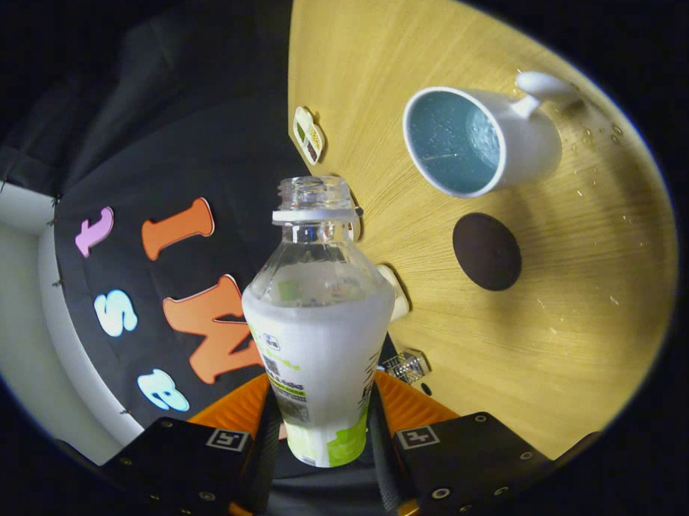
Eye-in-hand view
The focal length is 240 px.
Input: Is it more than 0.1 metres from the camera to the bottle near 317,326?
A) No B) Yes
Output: A) No
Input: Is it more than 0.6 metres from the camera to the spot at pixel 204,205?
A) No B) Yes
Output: B) Yes
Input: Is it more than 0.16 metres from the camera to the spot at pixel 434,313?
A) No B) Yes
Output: B) Yes
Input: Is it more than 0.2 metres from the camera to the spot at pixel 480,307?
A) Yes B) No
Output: A) Yes
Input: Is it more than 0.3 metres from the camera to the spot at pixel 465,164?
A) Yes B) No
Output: B) No
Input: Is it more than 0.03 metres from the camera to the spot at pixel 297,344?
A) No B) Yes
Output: B) Yes
